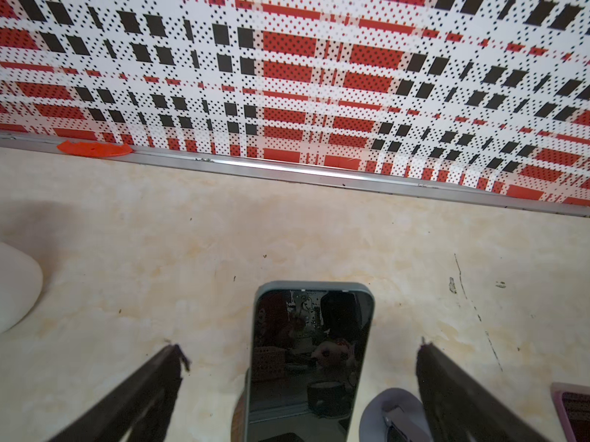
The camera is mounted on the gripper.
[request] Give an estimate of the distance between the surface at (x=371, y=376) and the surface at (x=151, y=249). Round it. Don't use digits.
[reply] Thirty-one centimetres.
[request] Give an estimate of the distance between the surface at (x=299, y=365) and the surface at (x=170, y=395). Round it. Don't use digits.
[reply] Eight centimetres.
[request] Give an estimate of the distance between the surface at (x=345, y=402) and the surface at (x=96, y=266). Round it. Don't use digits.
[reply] Thirty-two centimetres.
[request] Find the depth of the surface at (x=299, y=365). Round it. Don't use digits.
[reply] Fifteen centimetres.
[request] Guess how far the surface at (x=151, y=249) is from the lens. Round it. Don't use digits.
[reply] Thirty-three centimetres.
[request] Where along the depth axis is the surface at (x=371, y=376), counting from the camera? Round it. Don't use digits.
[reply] Twenty-eight centimetres.
